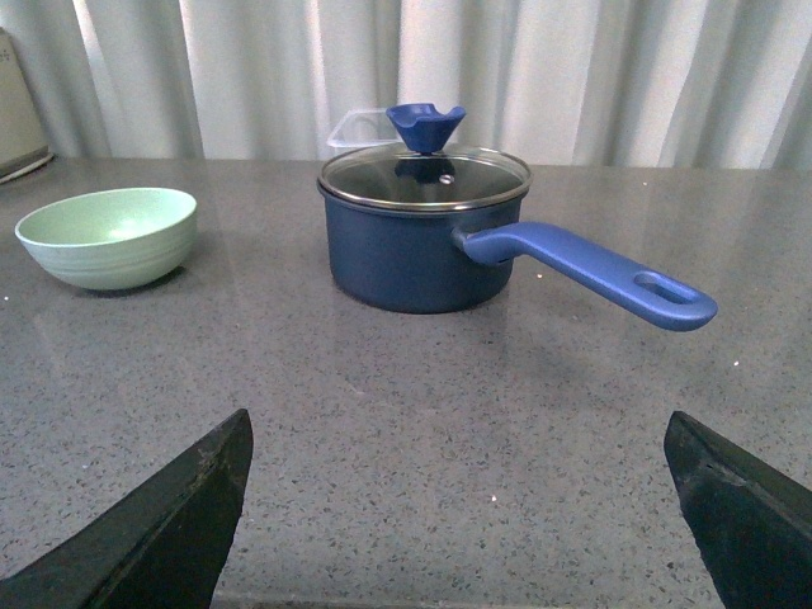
In which lateral direction, left or right, does the green bowl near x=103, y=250 sit relative to the gripper?

Hmm, left.

How far ahead along the tool axis is the green bowl from the TCP? Give it in cm.

26.9 cm forward.

